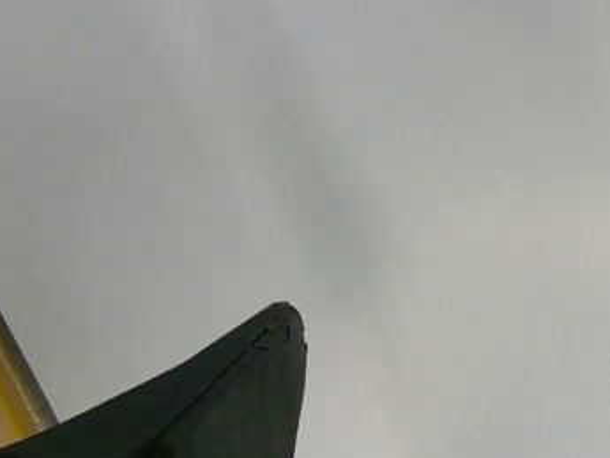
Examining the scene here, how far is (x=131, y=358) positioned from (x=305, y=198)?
0.299 feet

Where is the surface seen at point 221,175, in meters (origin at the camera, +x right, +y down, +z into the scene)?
(-0.031, -0.021, 0.318)

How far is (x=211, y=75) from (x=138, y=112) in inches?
1.21

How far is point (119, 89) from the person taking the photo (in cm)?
31.4

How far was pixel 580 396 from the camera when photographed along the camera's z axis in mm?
335

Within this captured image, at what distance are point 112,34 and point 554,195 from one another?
0.19 metres

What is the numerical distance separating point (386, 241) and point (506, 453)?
112 mm

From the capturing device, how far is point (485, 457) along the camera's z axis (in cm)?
33.3

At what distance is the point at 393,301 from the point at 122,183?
0.381 ft

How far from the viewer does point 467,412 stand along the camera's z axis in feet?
1.09

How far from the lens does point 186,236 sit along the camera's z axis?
1.043ft

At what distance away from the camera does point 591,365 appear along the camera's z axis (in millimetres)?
334

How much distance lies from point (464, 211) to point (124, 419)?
0.816 feet

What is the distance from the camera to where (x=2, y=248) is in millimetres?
313

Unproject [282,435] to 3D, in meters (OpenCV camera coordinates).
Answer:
(-0.003, 0.035, 0.133)

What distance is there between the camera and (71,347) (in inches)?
12.48

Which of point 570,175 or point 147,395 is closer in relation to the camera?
point 147,395

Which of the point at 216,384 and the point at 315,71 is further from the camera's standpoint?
the point at 315,71

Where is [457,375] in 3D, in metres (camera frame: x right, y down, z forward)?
(0.067, 0.065, 0.330)

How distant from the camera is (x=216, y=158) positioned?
1.042 feet
